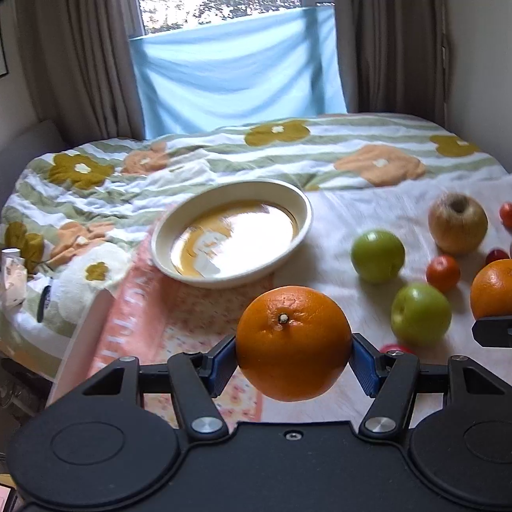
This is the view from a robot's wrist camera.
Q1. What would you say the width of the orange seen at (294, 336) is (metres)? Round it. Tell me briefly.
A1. Somewhere near 0.05 m.

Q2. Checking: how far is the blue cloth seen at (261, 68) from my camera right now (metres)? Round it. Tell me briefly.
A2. Roughly 1.27 m from the viewpoint.

